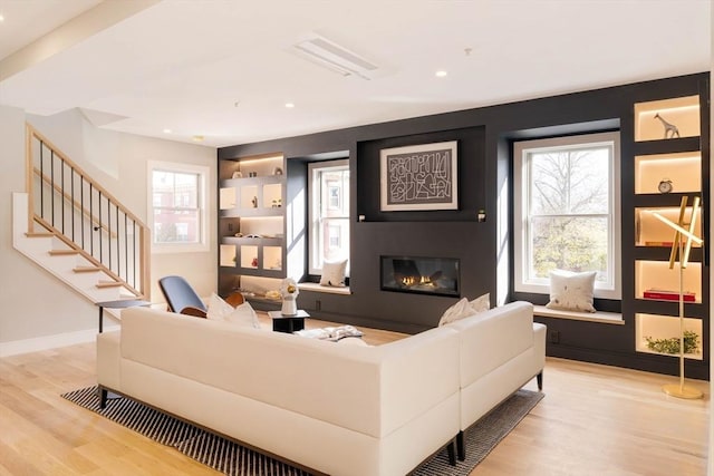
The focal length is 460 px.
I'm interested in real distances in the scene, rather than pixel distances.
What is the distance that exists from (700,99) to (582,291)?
2050mm

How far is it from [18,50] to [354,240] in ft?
13.3

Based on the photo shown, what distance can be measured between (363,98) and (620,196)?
9.14 ft

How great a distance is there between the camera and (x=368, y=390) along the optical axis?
204 centimetres

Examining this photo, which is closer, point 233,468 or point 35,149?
point 233,468

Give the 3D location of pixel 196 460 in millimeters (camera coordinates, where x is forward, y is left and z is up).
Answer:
(2627, 906, -1263)

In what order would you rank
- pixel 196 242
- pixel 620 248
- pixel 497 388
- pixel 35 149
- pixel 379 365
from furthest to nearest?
1. pixel 196 242
2. pixel 35 149
3. pixel 620 248
4. pixel 497 388
5. pixel 379 365

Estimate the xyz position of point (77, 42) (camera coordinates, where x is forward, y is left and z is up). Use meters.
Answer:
(3.27, 1.97, 1.37)

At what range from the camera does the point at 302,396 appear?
2.27 m

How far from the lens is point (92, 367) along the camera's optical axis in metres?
4.44

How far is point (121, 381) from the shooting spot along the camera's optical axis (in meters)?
3.27

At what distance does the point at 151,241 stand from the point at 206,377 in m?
4.90

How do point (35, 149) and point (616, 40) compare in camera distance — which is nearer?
point (616, 40)

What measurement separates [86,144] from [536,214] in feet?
19.2

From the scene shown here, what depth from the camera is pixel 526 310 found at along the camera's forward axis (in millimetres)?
3504

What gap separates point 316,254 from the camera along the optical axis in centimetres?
734

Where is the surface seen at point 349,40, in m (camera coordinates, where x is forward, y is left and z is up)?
(3.44, 0.05, 1.46)

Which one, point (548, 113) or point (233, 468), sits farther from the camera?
point (548, 113)

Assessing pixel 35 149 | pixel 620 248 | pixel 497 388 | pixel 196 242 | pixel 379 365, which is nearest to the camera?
pixel 379 365

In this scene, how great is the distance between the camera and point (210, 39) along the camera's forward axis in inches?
123

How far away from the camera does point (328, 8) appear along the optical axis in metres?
2.76

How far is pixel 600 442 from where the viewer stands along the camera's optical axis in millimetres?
2898

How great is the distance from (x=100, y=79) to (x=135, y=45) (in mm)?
1006
